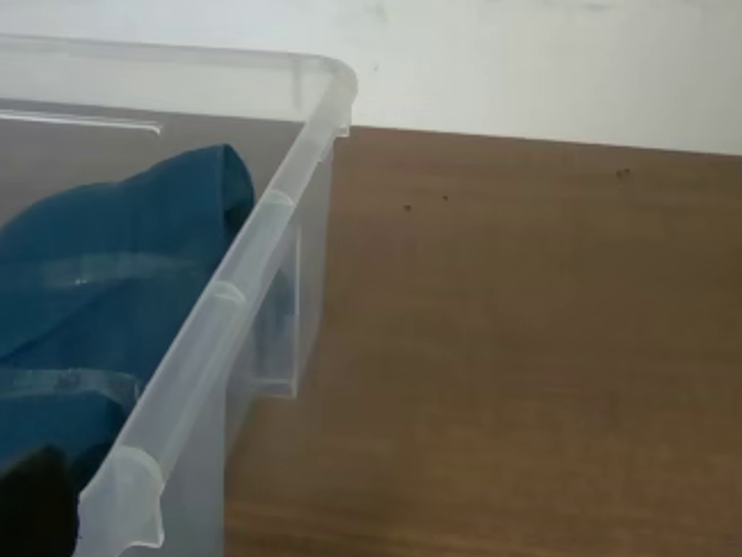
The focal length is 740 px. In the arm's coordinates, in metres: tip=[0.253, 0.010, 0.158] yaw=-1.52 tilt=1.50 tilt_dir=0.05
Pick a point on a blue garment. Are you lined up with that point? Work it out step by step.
Blue garment: pixel (19, 370)
Going straight down, the gripper lands: below the picture
Error right in the picture ≈ -0.136 m
Error up in the picture ≈ 0.126 m
Picture right, in the arm's axes = (cos(yaw), sin(yaw)) = (cos(-1.52), sin(-1.52)) = (0.051, -0.999)
Picture up, in the arm's axes = (-sin(yaw), cos(yaw)) = (0.999, 0.051)
Move = error right * picture right + error up * picture up = -0.136 * (0.051, -0.999) + 0.126 * (0.999, 0.051) = (0.119, 0.142) m
New position = tip + move = (0.253, 0.010) + (0.119, 0.142) = (0.372, 0.152) m
Distance to move = sqrt(0.119^2 + 0.142^2) = 0.185 m
Lined up (within 0.02 m)? 0.185 >= 0.02, so no
